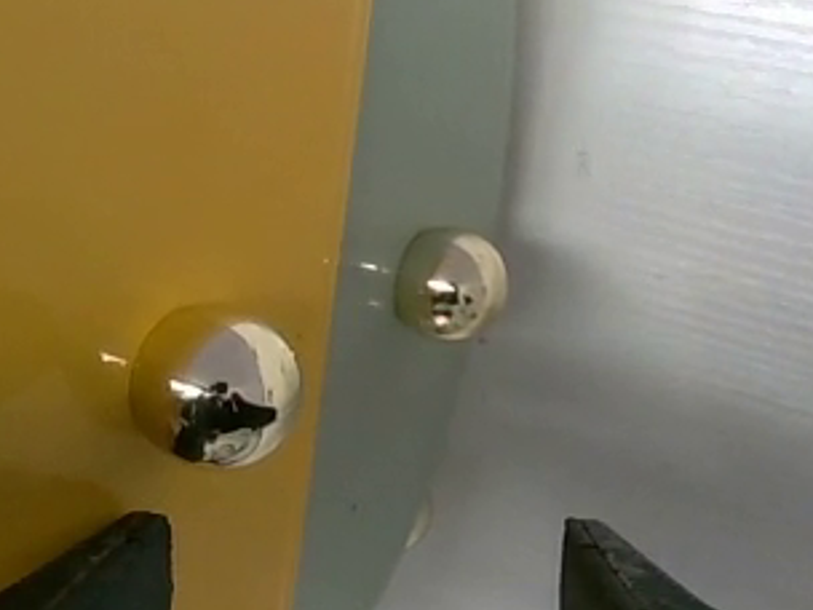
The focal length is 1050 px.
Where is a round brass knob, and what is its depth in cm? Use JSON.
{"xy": [212, 373], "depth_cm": 13.7}
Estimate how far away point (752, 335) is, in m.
0.241
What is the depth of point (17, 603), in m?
0.107
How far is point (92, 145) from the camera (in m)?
0.121
